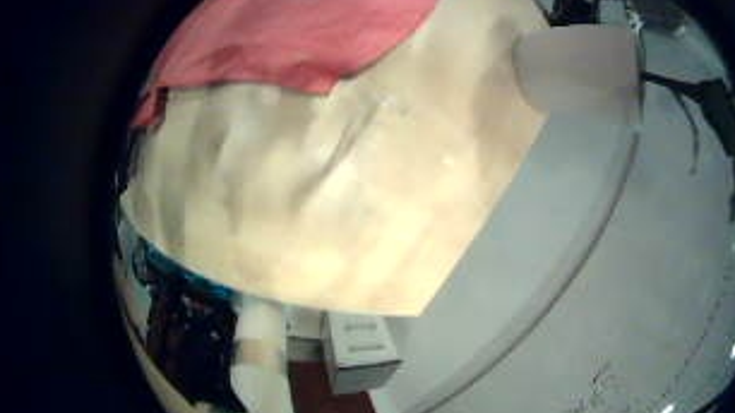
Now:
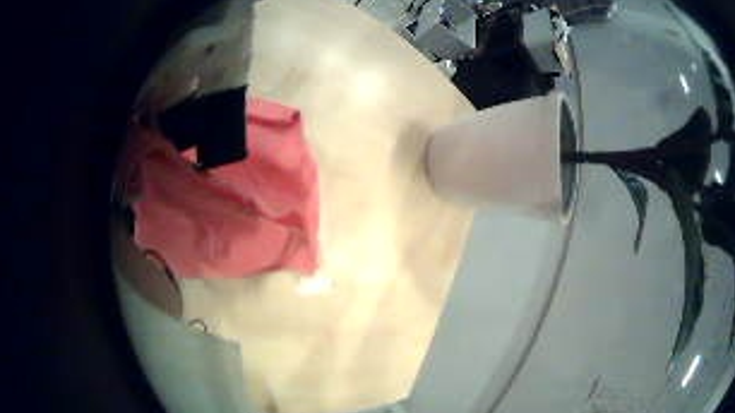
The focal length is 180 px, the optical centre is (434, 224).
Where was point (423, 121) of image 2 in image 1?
[516, 22]
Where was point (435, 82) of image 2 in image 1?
[527, 4]
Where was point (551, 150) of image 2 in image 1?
[628, 53]
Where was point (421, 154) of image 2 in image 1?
[511, 44]
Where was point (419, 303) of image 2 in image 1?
[472, 190]
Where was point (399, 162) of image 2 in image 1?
[493, 39]
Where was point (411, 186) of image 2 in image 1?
[498, 62]
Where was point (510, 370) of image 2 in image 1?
[519, 330]
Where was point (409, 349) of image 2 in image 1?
[443, 247]
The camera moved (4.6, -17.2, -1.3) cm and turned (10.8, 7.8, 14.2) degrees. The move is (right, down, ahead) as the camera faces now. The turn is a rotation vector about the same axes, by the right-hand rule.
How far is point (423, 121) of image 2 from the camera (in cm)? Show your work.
Same point in image 1: (516, 22)
Lens distortion: too large to triangulate
Estimated depth ~ 28.3 cm
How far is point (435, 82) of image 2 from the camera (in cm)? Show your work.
Same point in image 1: (527, 4)
Lens distortion: too large to triangulate
Estimated depth ~ 28.1 cm
